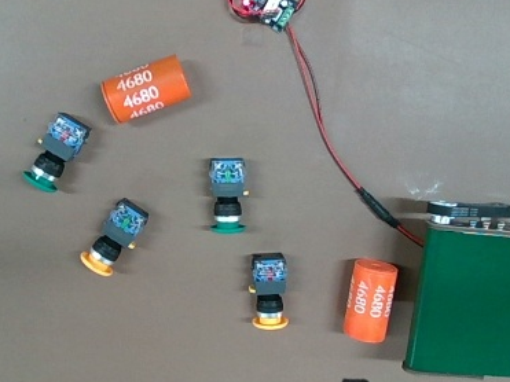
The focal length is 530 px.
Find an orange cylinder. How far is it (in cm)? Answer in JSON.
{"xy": [154, 85], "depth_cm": 51.3}
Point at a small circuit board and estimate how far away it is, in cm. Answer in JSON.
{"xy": [274, 6], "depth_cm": 53.4}
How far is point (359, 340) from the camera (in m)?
0.567
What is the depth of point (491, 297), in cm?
53.3
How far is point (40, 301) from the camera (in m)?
0.586
